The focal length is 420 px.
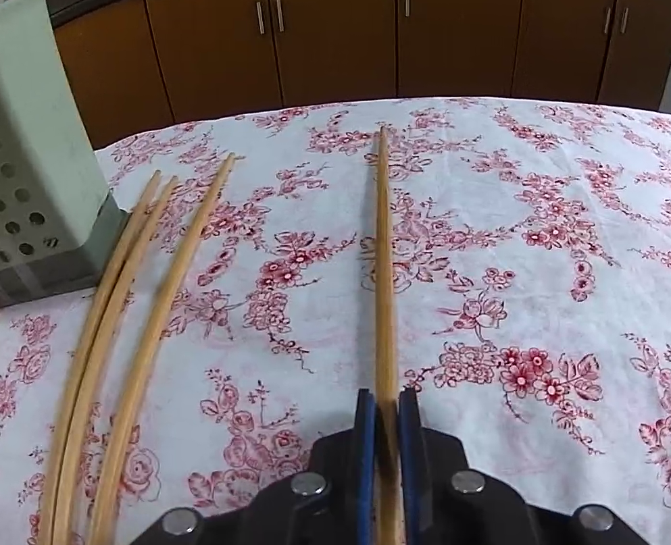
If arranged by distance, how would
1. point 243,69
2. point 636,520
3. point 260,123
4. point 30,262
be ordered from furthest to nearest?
point 243,69 → point 260,123 → point 30,262 → point 636,520

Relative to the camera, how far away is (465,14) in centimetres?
106.2

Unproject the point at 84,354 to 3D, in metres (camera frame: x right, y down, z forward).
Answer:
(-0.106, 0.032, 0.148)

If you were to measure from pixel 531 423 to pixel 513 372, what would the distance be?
0.065 feet

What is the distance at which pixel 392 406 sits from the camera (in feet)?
0.40

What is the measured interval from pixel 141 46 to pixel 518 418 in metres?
1.37

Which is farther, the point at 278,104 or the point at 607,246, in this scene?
the point at 278,104

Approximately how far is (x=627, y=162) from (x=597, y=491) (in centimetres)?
22.5

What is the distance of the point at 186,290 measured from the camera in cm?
17.2

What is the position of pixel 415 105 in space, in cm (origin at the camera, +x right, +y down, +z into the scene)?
(5.5, -12.2, 27.9)

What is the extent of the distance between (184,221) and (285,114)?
0.405 ft

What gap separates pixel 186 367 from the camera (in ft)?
0.47

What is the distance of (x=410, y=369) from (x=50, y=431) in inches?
5.65

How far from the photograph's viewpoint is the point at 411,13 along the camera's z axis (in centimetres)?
106.5

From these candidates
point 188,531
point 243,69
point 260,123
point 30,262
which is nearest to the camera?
point 188,531

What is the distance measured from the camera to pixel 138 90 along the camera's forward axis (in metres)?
1.15

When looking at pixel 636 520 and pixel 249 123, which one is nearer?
pixel 636 520

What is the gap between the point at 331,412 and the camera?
127 millimetres

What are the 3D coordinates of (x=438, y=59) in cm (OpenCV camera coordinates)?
(30.7, -68.8, 117.8)

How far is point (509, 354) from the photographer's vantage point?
0.13 m

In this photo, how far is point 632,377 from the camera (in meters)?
0.12

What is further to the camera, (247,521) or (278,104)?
(278,104)

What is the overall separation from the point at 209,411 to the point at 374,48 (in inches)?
49.85
